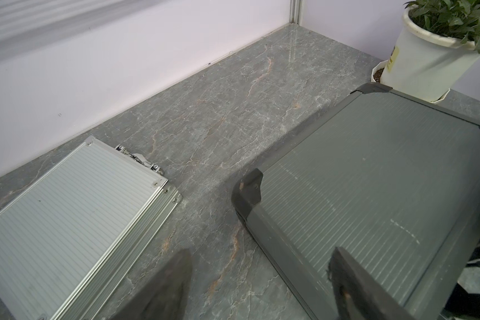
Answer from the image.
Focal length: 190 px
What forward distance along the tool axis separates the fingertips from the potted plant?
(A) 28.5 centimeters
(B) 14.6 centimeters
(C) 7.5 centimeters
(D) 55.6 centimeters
A

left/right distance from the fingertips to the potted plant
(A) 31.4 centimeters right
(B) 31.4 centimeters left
A

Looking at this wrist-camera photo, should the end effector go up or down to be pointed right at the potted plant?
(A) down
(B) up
B

